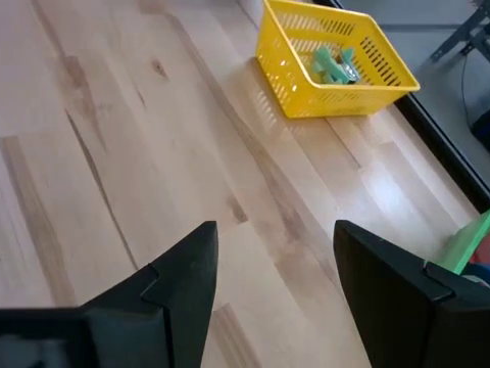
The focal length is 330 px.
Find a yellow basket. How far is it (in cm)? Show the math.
Position in the image: (302, 27)
Edges: (257, 58), (400, 58)
Apparent span = 400 − 257 = 143 px
Physical span ≈ 15.5 cm
Distance = focal length × physical span / apparent span = 330 × 15.5 / 143 = 35.8 cm
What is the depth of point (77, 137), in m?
0.23
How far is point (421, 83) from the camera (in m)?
2.55
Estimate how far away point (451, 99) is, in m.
2.62
